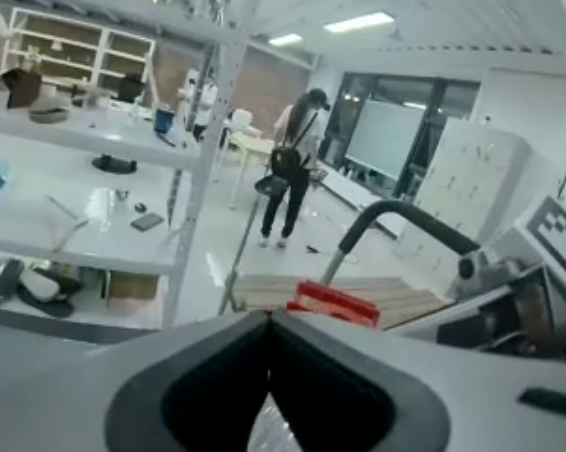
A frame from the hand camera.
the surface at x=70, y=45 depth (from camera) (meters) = 3.75
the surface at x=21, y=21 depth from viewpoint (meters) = 3.18
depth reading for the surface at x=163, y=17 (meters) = 0.62
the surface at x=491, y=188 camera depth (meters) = 2.58
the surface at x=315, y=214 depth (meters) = 4.15
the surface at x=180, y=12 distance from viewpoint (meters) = 0.63
